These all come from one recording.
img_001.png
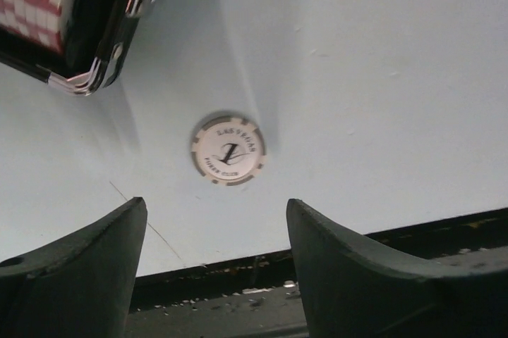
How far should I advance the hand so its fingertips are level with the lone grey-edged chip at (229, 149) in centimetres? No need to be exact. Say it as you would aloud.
Three centimetres.
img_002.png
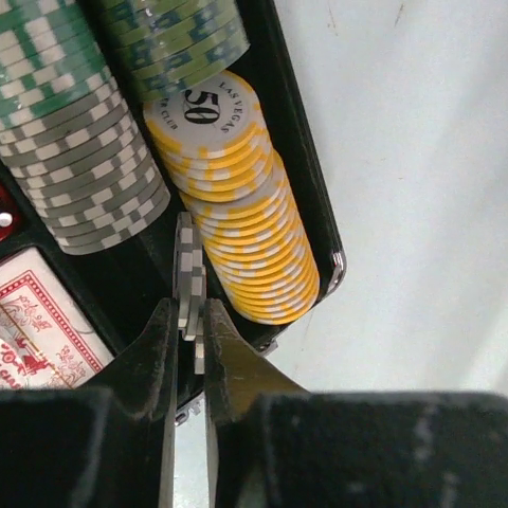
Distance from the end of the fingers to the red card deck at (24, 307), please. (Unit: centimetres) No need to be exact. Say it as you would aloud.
Six centimetres.
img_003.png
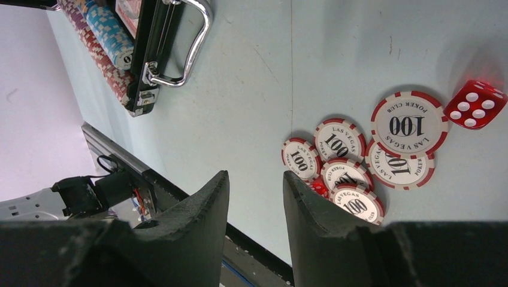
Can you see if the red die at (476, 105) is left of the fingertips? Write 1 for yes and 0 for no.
0
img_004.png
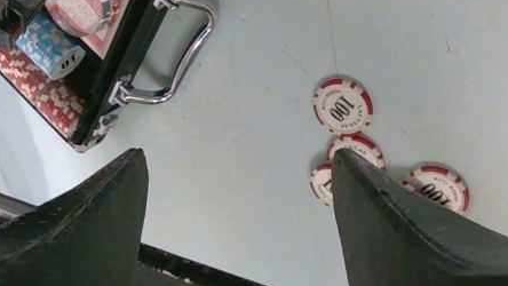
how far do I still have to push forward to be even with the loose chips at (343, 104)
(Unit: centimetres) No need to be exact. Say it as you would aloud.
Twelve centimetres.
